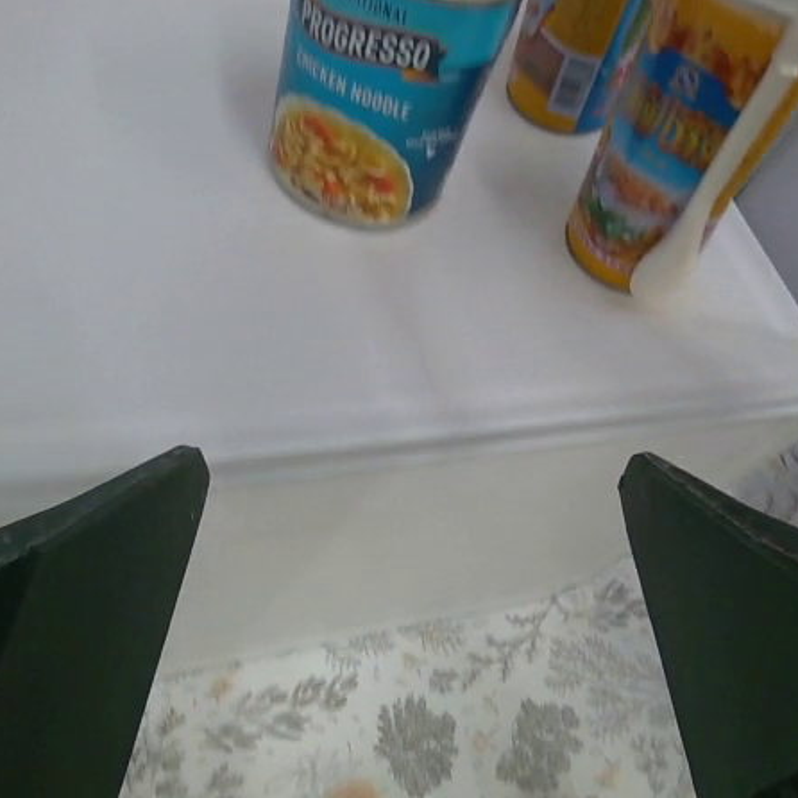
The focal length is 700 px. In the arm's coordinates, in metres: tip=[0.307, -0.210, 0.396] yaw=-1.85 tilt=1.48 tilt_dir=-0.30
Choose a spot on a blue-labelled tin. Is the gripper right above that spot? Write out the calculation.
Blue-labelled tin: pixel (396, 20)
Going straight down, the gripper lands at: (260, 727)
Offset right in the image ≈ -0.009 m (measured parallel to the ground, though from here the point appears right of the landing spot)
Offset up in the image ≈ 0.161 m
Image right, in the arm's axes = (cos(yaw), sin(yaw)) = (cos(-1.85), sin(-1.85)) = (-0.276, -0.961)
Image up, in the arm's axes = (-sin(yaw), cos(yaw)) = (0.961, -0.276)
Move = offset right · image right + offset up · image up = -0.009 · (-0.276, -0.961) + 0.161 · (0.961, -0.276) = (0.157, -0.036) m
New position = tip + move = (0.307, -0.210) + (0.157, -0.036) = (0.464, -0.246) m
Distance to move = √(0.157² + (-0.036)²) = 0.161 m
Lined up (within 0.02 m)? 0.161 ≥ 0.02, so no
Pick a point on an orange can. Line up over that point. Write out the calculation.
Orange can: pixel (727, 6)
Going straight down, the gripper lands at: (260, 727)
Offset right in the image ≈ 0.092 m
Offset up in the image ≈ 0.154 m
Image right, in the arm's axes = (cos(yaw), sin(yaw)) = (cos(-1.85), sin(-1.85)) = (-0.276, -0.961)
Image up, in the arm's axes = (-sin(yaw), cos(yaw)) = (0.961, -0.276)
Move = offset right · image right + offset up · image up = 0.092 · (-0.276, -0.961) + 0.154 · (0.961, -0.276) = (0.123, -0.131) m
New position = tip + move = (0.307, -0.210) + (0.123, -0.131) = (0.430, -0.341) m
Distance to move = √(0.123² + (-0.131)²) = 0.180 m
Lined up before the move (within 0.02 m)? 0.180 ≥ 0.02, so no
